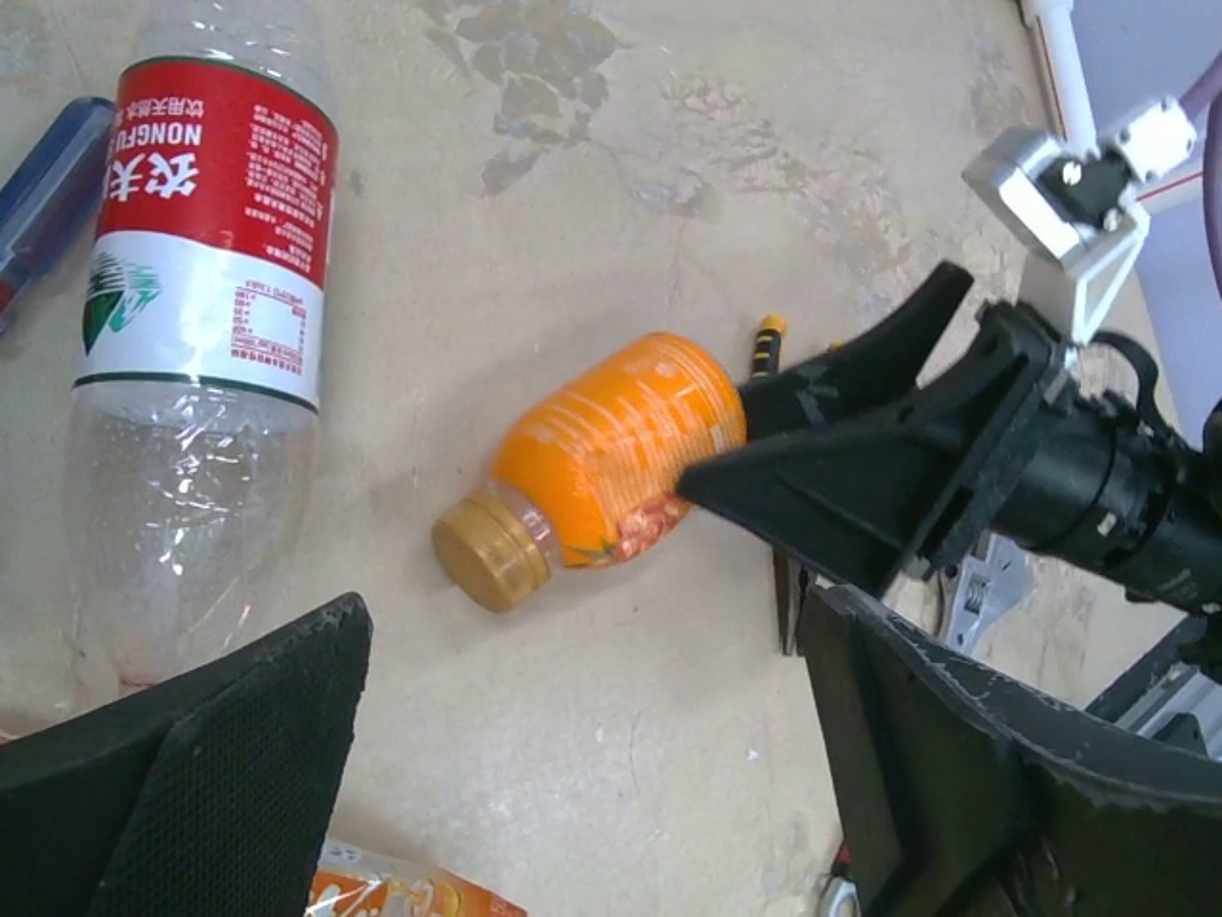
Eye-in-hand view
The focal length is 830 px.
Would choosing the red label at column 224, row 151 be an error if the request was for whichever of the red label at column 224, row 151 and the bottle at column 573, row 507 is further right in the image?
yes
To separate the bottle at column 573, row 507 from the red label at column 224, row 151 by inserting the gripper between them, on which side of the red label at column 224, row 151 does it enter in the image, right or left?
right
